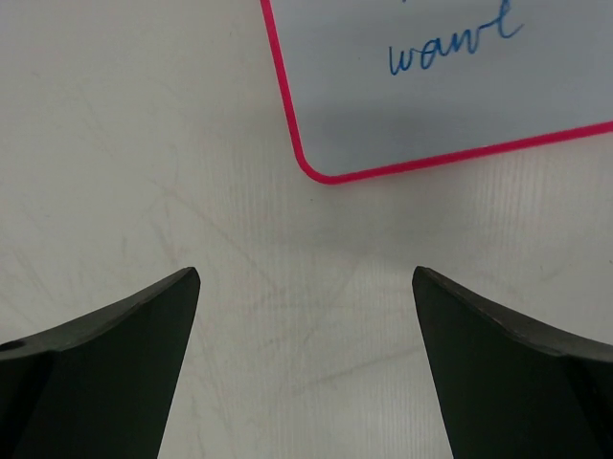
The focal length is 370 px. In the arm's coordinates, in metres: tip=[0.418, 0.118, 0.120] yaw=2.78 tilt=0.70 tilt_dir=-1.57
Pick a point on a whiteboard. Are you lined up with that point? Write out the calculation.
Whiteboard: pixel (397, 85)
Going straight down, the gripper lands at: (353, 222)
Offset right in the image ~ 0.025 m
Offset up in the image ~ 0.086 m
Image right, in the arm's axes = (cos(yaw), sin(yaw)) = (cos(2.78), sin(2.78)) = (-0.935, 0.354)
Image up, in the arm's axes = (-sin(yaw), cos(yaw)) = (-0.354, -0.935)
Move = offset right * image right + offset up * image up = 0.025 * (-0.935, 0.354) + 0.086 * (-0.354, -0.935) = (-0.054, -0.072) m
Goal = tip + move = (0.418, 0.118) + (-0.054, -0.072) = (0.364, 0.046) m
Length of the move = sqrt((-0.054)**2 + (-0.072)**2) = 0.090 m
Lined up (within 0.02 m)? 0.090 >= 0.02, so no
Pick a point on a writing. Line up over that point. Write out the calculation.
Writing: pixel (466, 40)
Going straight down, the gripper lands at: (353, 222)
Offset right in the image ~ 0.062 m
Offset up in the image ~ 0.109 m
Image right, in the arm's axes = (cos(yaw), sin(yaw)) = (cos(2.78), sin(2.78)) = (-0.935, 0.354)
Image up, in the arm's axes = (-sin(yaw), cos(yaw)) = (-0.354, -0.935)
Move = offset right * image right + offset up * image up = 0.062 * (-0.935, 0.354) + 0.109 * (-0.354, -0.935) = (-0.097, -0.080) m
Goal = tip + move = (0.418, 0.118) + (-0.097, -0.080) = (0.321, 0.038) m
Length of the move = sqrt((-0.097)**2 + (-0.080)**2) = 0.126 m
Lined up before the move (within 0.02 m)? 0.126 >= 0.02, so no
